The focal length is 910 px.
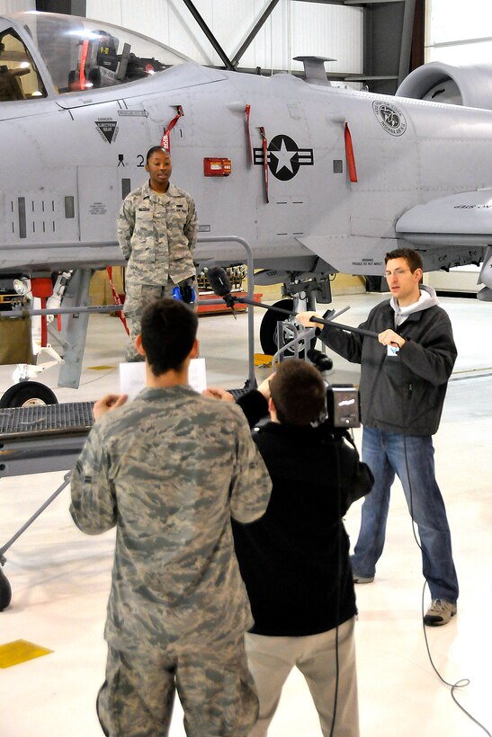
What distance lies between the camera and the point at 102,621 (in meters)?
4.38

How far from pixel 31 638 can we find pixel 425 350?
2242mm

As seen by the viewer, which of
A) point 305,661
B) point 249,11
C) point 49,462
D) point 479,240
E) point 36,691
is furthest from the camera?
point 249,11

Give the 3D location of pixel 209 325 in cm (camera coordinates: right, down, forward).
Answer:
(-68, -79, 1675)

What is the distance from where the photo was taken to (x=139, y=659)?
2.20 meters

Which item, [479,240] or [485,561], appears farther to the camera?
[479,240]

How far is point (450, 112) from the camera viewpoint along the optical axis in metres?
10.5

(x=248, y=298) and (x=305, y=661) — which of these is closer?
(x=305, y=661)

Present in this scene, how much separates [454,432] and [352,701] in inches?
218

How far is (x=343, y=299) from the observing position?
867 inches

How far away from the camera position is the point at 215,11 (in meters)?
20.8

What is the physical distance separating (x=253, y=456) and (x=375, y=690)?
1865 millimetres

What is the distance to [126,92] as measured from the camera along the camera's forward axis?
812 cm

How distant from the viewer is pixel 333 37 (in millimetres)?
22969

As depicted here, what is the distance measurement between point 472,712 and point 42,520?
3.24 m

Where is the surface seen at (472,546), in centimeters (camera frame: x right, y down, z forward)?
(133, 105, 533)

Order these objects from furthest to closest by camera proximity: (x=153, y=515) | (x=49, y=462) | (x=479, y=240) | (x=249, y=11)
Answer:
(x=249, y=11), (x=479, y=240), (x=49, y=462), (x=153, y=515)

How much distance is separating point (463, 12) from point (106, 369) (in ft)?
49.3

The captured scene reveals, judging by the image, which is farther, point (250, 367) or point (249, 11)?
point (249, 11)

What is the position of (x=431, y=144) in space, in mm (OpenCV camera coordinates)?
(2064, -2500, 10117)

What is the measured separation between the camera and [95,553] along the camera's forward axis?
532cm

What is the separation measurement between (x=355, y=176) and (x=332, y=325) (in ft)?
18.1

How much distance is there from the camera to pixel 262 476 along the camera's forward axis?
2.31 m
